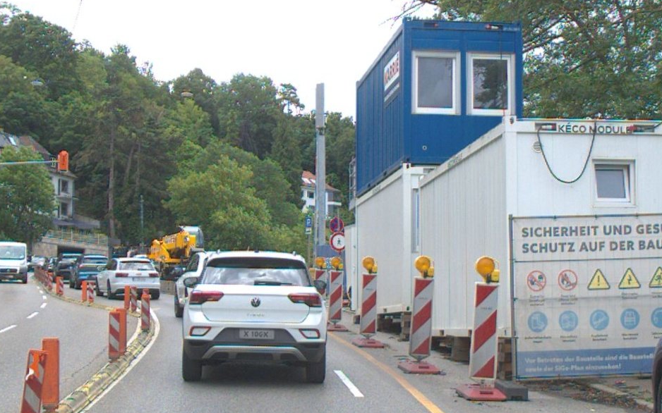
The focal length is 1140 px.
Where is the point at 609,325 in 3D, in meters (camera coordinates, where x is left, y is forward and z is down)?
(-3.19, 13.19, 1.31)

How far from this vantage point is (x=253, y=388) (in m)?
13.2

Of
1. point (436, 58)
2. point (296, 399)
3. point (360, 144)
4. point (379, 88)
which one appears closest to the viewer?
point (296, 399)

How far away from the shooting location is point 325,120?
170 feet

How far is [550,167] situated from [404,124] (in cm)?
775

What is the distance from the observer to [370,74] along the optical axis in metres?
27.0

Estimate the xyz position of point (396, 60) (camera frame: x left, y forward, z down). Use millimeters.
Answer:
(-1377, 23945, -2909)

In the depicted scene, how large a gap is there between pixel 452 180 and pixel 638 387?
18.8 ft

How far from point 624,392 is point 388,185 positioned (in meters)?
11.7

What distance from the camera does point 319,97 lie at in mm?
51815

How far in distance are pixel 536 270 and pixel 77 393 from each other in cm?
531

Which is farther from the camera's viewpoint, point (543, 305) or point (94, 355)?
point (94, 355)

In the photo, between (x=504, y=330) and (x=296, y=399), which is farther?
(x=504, y=330)

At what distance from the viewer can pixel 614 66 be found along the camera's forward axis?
74.3ft

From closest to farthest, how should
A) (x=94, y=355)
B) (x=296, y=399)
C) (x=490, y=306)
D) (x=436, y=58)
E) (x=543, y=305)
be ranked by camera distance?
(x=296, y=399) < (x=490, y=306) < (x=543, y=305) < (x=94, y=355) < (x=436, y=58)

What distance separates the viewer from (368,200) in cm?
2707

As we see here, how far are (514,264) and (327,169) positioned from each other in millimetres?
37218

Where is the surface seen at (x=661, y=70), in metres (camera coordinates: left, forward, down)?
(-5.64, 19.76, -2.21)

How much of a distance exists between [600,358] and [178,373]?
534 centimetres

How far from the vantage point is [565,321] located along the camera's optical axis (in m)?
13.1

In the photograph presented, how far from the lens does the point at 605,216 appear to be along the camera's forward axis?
50.0 feet

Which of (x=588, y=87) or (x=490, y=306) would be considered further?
(x=588, y=87)

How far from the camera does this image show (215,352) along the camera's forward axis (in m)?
12.9
